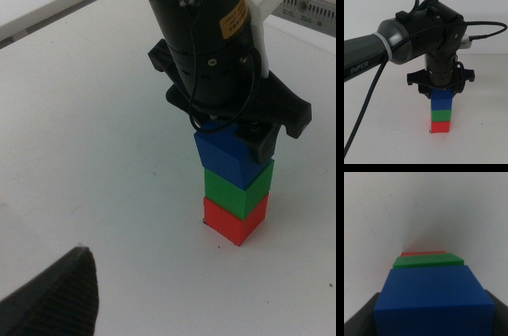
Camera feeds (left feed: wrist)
Determine the axial distance between the fingertips and the blue cube @ [228, 155]. Give it in centimeters. ~23.3 cm.
Sideways distance, fingertips to the green cube @ [236, 191], in centimeters? Right: 2.4 cm.
Along the approach direction, how far must the gripper still advance to reach the green cube @ [236, 191], in centimeters? ~26.2 cm.
How far must I translate sideways so my jaws align with the blue cube @ [228, 155], in centimeters? Right: 1.4 cm.
How much more must the gripper move forward for its fingers to be level with the red cube @ [233, 221], in centimeters? ~29.1 cm.
Am I to the right of the red cube @ [233, 221], meaning I should slide left? Yes or no? No.
